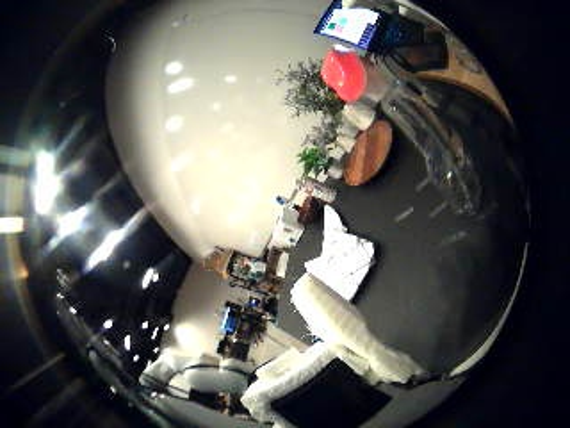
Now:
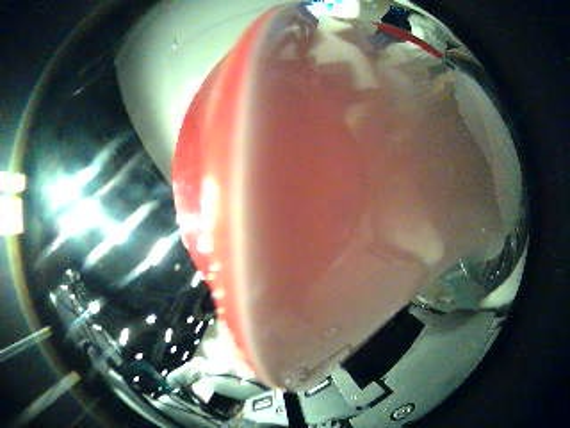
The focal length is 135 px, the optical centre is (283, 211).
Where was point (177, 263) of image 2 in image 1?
[127, 260]
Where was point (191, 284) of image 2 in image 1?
[142, 284]
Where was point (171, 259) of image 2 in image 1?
[121, 255]
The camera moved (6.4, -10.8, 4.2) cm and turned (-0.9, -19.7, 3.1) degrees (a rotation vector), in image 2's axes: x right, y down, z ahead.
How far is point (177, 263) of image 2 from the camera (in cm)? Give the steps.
Match in image 1: (127, 260)
Lens distortion: too large to triangulate
Depth ≈ 305.1 cm
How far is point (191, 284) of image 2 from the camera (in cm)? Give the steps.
Match in image 1: (142, 284)
Lens distortion: too large to triangulate
Depth ≈ 346.5 cm
